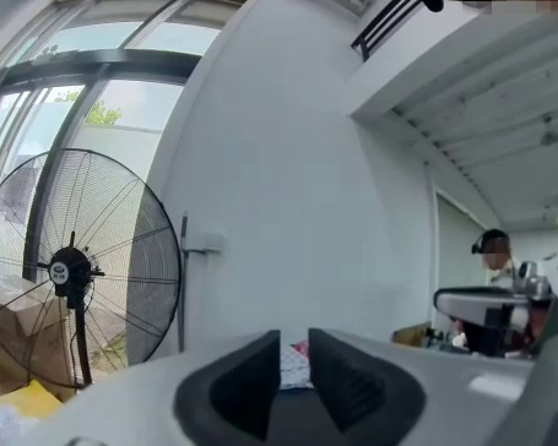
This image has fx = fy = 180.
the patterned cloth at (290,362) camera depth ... 0.438 meters
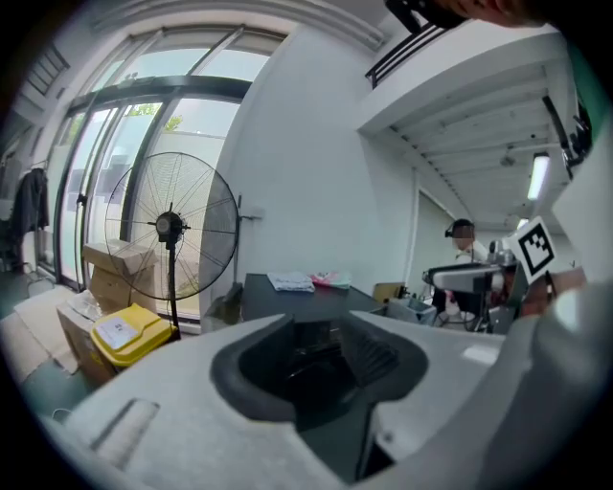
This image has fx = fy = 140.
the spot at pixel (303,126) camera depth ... 1.054 meters
